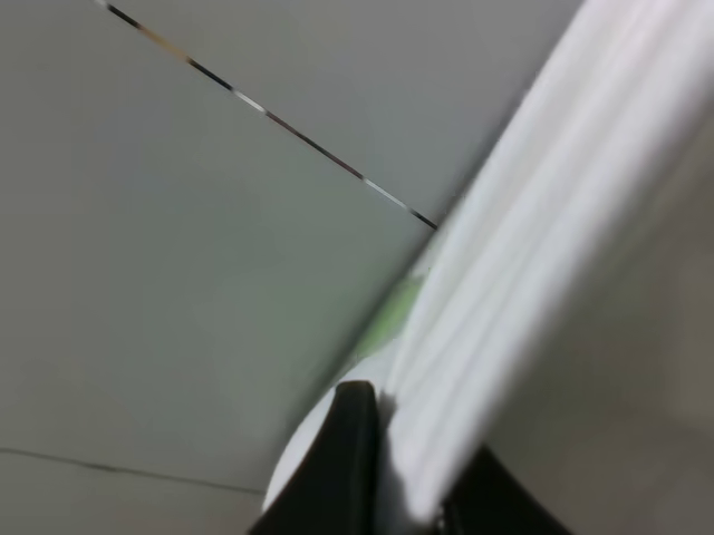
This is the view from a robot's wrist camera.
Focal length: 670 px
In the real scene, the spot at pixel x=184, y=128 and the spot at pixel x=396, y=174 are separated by 27.9 cm, point to point.
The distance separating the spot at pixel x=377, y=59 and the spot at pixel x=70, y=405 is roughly 52.8 cm.
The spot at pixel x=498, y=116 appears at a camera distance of 88.7 cm.
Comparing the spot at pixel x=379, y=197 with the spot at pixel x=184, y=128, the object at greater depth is the spot at pixel x=379, y=197.
